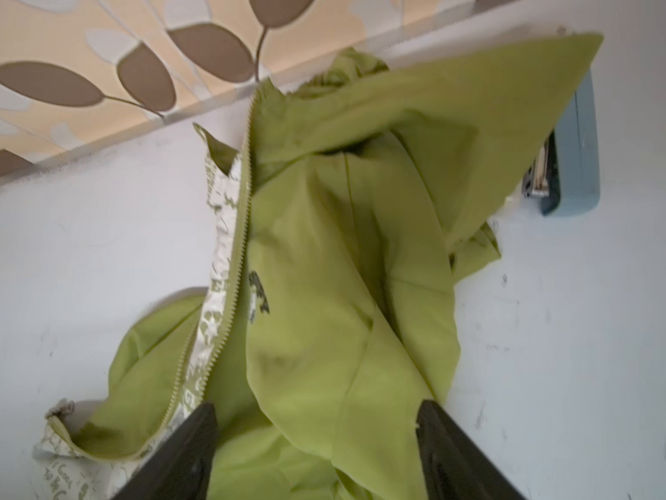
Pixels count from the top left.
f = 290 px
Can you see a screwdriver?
no
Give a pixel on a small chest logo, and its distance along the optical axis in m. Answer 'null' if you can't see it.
x=257, y=292, 0.229 meters
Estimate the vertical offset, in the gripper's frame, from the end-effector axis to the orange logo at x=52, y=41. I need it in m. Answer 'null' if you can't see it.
null
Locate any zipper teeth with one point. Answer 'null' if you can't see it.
x=244, y=253
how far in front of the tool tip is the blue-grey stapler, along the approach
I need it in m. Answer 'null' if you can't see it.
The blue-grey stapler: 0.167 meters.
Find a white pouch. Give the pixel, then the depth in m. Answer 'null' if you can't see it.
null
